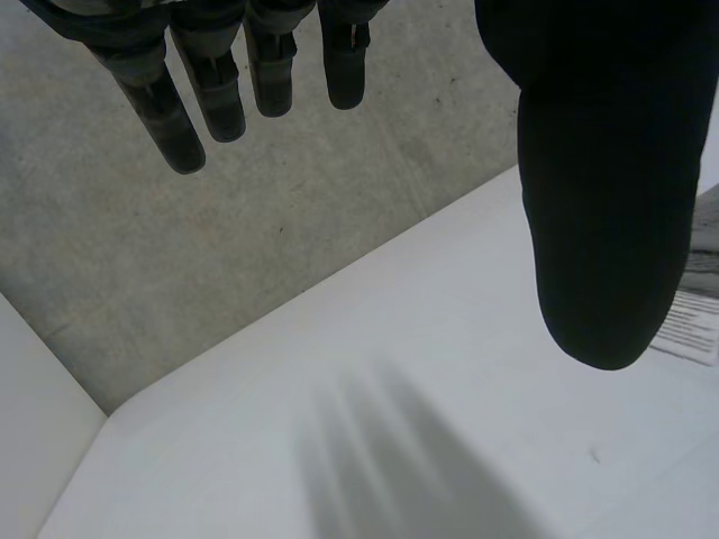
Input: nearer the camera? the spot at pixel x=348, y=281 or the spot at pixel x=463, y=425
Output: the spot at pixel x=463, y=425
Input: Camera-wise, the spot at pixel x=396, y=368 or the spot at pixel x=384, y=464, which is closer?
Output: the spot at pixel x=384, y=464
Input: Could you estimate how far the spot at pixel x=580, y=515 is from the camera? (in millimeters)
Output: ~176 millimetres
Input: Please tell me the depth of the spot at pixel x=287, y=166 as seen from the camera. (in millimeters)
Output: ~642 millimetres
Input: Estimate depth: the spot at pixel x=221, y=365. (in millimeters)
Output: ~563 millimetres
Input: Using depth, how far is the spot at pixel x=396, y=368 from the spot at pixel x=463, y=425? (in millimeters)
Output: ~97 millimetres
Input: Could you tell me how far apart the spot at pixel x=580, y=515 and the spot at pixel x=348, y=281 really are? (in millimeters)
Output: ~459 millimetres
